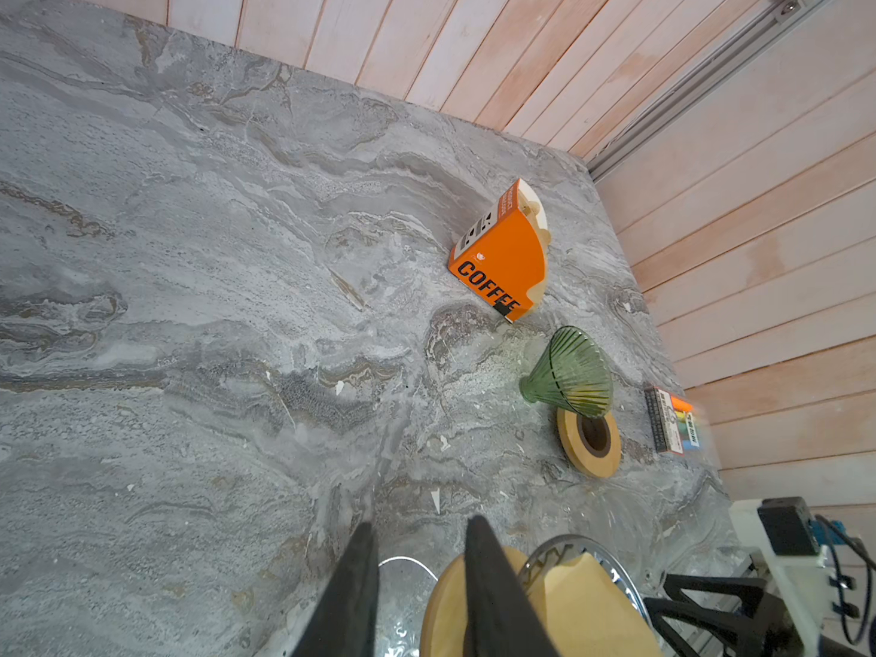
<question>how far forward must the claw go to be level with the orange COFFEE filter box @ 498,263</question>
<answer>37.3 cm</answer>
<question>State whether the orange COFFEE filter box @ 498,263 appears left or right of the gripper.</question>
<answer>right</answer>
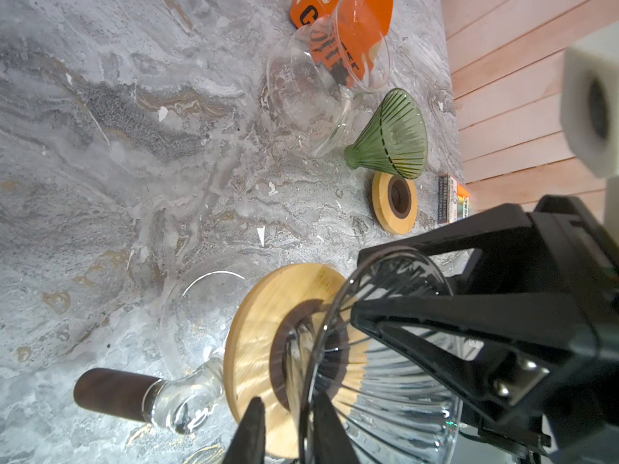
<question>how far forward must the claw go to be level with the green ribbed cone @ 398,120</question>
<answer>30.7 cm</answer>
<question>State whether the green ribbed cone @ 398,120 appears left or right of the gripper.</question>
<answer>right</answer>
